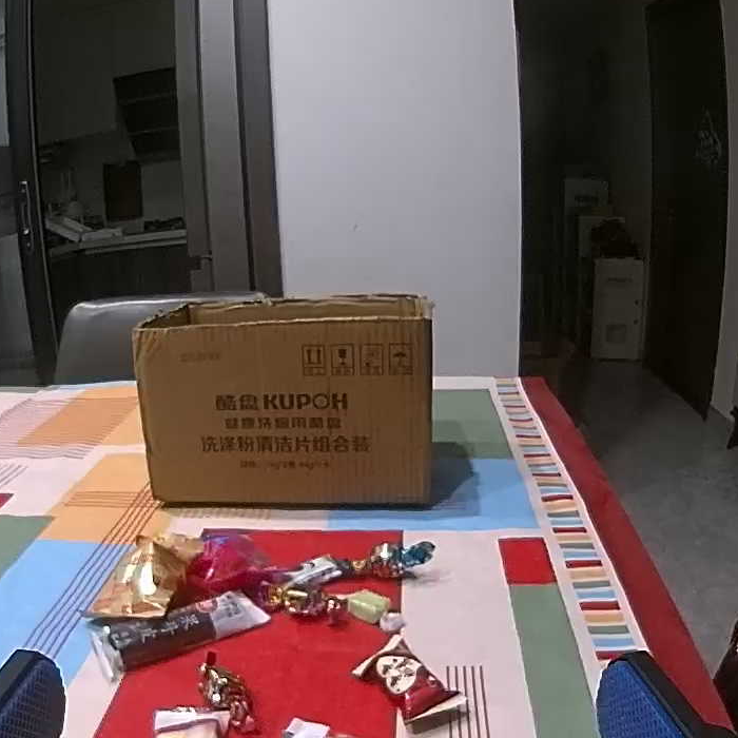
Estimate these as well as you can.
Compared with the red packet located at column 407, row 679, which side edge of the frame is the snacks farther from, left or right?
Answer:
right
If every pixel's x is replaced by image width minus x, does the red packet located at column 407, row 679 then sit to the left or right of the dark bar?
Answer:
left
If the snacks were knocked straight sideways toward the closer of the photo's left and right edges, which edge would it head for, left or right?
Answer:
left
